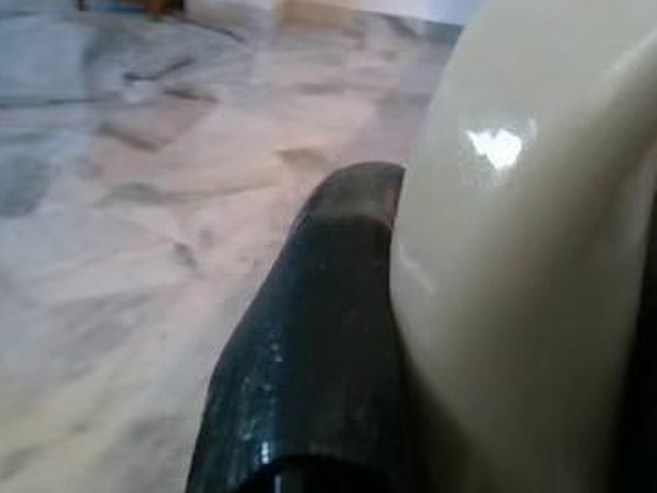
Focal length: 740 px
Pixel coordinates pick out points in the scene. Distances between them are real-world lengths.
Measure the straight-line distance from point x=101, y=461 to point x=603, y=486.
102.7 centimeters.

Compute the depth of point x=448, y=329 in camera coordinates.
5.8 centimeters.

So is point x=385, y=340 further from the camera than 4.5 centimeters, would you say?
Yes.

